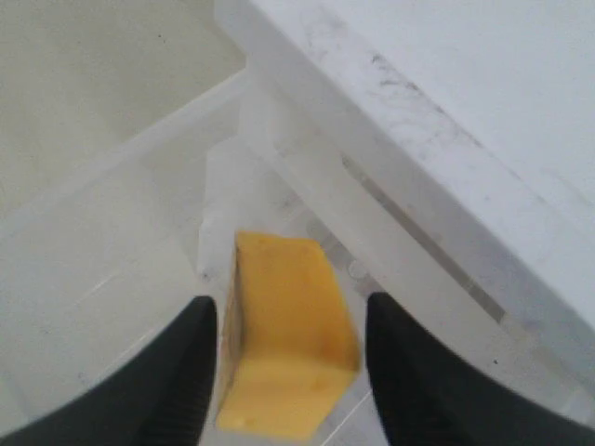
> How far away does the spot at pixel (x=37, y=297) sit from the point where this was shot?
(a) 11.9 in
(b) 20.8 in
(a)
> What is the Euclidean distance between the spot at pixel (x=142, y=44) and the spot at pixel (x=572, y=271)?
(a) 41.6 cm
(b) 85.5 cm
(a)
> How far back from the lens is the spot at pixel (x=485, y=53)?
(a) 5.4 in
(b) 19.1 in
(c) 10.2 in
(a)
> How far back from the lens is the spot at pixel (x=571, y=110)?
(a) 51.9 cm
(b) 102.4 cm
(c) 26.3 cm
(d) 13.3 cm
(d)
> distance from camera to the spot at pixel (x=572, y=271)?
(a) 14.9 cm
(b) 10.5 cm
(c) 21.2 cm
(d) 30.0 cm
(b)
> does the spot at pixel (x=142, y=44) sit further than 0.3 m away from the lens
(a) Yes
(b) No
(a)
